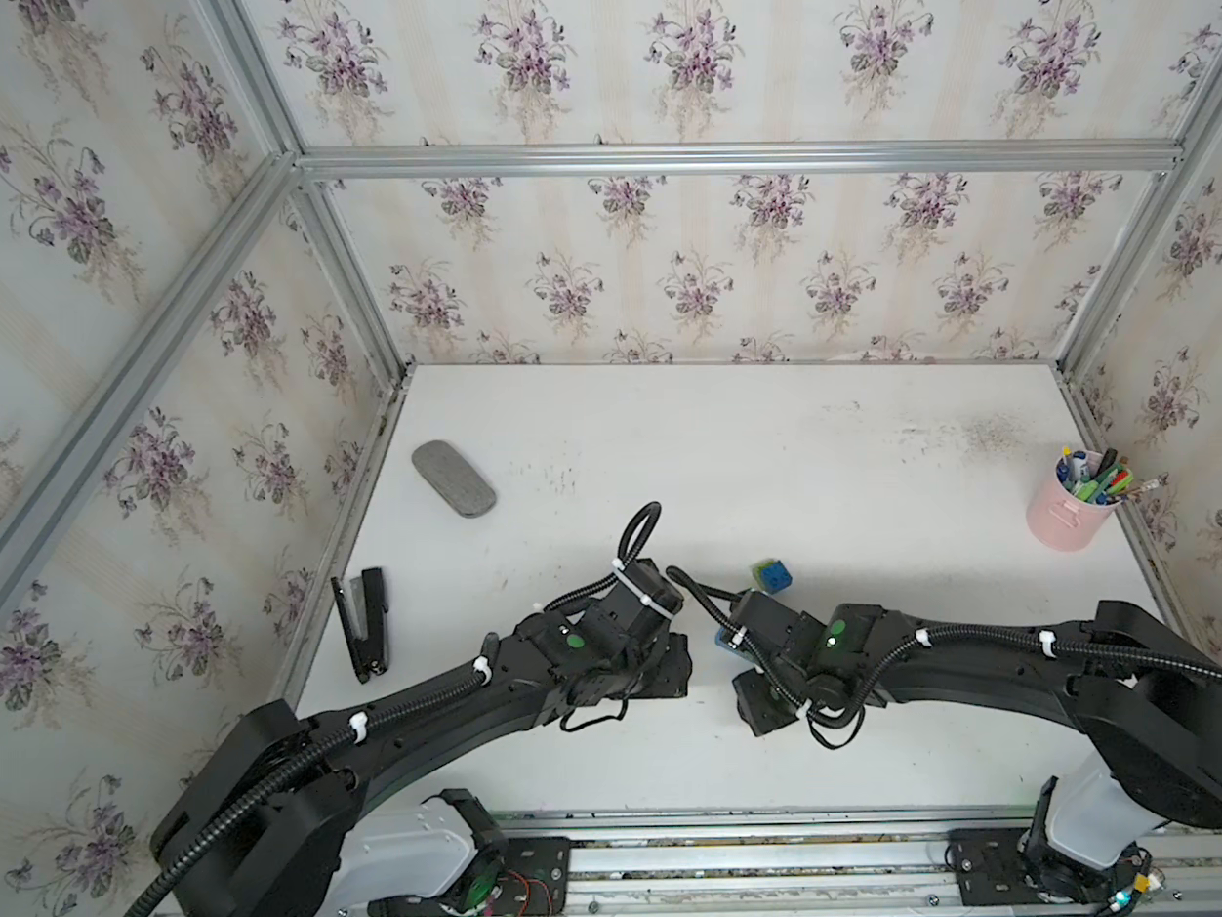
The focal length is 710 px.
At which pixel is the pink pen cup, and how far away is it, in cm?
(1059, 518), 94.5 cm
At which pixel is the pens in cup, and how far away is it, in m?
(1082, 474), 0.963 m
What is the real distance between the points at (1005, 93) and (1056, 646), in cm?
75.3
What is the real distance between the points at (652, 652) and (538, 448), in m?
0.529
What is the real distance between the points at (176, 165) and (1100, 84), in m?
1.095
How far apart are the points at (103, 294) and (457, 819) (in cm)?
59.6
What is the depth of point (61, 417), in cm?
63.2
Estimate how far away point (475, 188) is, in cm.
101.5
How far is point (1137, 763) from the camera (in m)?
0.445
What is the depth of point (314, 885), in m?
0.431
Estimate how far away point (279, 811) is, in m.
0.404
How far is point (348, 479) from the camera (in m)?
1.116
